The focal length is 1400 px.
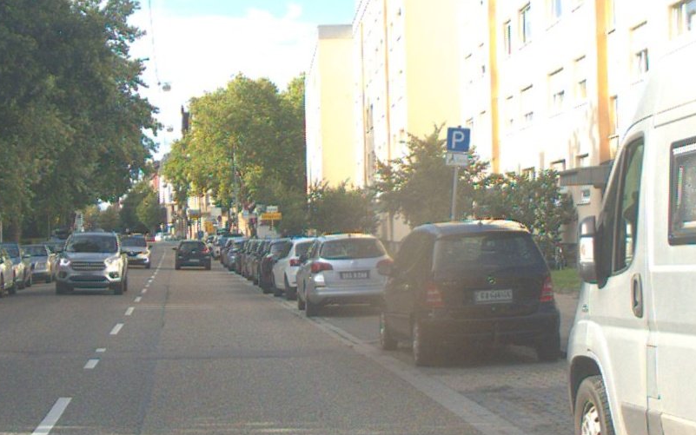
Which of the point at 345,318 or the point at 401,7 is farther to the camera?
the point at 401,7

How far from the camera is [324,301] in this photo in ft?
86.2

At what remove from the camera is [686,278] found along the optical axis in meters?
6.83

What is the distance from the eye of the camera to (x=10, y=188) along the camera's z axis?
62168 mm

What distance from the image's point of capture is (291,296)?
34.3 m

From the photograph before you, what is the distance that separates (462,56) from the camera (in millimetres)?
66245

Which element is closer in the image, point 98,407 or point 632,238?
point 632,238

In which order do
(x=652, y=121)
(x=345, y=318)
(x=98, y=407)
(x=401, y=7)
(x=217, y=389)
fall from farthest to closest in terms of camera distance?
(x=401, y=7) > (x=345, y=318) > (x=217, y=389) > (x=98, y=407) > (x=652, y=121)

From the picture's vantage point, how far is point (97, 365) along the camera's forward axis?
1679 cm

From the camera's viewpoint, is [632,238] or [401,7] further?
[401,7]

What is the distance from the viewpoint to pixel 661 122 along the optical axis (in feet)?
23.7

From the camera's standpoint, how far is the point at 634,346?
7.59 m

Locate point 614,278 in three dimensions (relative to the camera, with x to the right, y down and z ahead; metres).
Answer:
(1.51, 0.33, 8.08)

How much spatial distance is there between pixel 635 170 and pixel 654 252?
70cm

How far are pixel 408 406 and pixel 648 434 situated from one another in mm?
5176

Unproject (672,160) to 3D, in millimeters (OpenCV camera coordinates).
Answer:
(1585, -268, 6995)

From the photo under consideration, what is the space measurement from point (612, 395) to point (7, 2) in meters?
28.1

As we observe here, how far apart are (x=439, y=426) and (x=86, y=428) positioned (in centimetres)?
282

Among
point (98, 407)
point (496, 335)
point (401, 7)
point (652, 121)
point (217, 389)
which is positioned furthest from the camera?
point (401, 7)

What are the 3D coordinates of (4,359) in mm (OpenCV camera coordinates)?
(-4328, 1714, 17446)

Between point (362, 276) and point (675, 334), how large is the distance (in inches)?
771

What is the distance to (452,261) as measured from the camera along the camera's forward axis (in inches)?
628

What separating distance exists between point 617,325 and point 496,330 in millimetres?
7852
